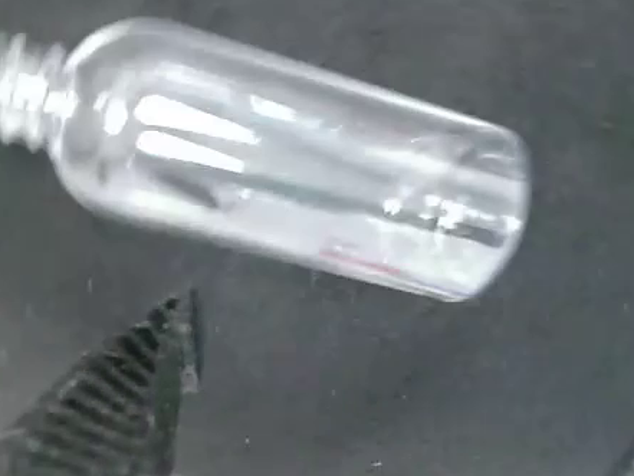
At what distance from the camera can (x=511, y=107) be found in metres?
0.17

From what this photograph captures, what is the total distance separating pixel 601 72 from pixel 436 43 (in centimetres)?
4.3

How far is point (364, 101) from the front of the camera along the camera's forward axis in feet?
0.53

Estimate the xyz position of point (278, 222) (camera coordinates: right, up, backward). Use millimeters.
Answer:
(-10, 4, -174)

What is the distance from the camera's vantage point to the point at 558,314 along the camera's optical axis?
20.5 centimetres

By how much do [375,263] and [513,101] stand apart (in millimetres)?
56

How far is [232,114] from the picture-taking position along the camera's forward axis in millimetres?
156

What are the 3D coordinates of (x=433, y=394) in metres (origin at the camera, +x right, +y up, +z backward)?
(0.037, -0.051, -0.217)

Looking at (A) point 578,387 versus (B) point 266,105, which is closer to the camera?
(B) point 266,105

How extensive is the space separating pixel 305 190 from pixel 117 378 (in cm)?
8.3

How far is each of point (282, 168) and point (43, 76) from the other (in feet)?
0.20

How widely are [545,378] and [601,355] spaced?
18mm

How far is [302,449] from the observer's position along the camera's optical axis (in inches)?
8.79

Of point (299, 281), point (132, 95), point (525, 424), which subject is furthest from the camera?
point (525, 424)

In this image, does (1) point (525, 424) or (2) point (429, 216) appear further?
(1) point (525, 424)

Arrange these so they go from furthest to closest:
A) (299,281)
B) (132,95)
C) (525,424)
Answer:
(525,424) > (299,281) > (132,95)

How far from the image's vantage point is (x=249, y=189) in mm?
167

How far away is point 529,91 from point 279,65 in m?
0.06

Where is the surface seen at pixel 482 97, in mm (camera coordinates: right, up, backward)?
(41, 35, -164)

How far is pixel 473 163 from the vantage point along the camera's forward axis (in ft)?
0.57

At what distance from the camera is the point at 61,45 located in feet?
0.47

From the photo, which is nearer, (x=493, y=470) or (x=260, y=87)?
(x=260, y=87)

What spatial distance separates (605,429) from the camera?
0.24 m
